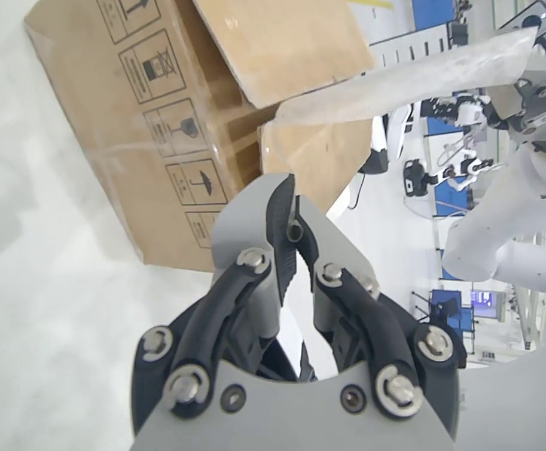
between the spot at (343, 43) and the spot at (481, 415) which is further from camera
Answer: The spot at (481, 415).
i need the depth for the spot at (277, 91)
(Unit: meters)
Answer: Around 0.172 m.
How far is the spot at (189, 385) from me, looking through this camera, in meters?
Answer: I'd say 0.063 m.
